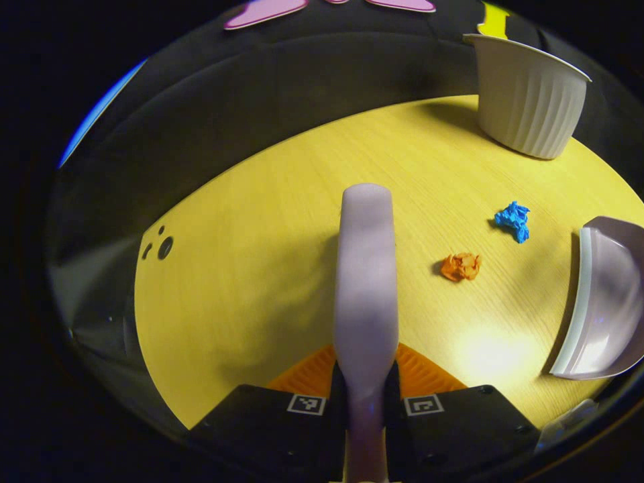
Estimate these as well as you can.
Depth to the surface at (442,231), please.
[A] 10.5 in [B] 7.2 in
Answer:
B
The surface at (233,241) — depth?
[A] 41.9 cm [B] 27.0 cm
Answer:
B
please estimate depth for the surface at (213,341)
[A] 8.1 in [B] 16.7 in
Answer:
A
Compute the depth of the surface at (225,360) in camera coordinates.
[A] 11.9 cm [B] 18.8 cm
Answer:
B
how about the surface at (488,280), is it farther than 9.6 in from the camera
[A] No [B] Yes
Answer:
A
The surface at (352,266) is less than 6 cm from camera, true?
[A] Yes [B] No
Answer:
B
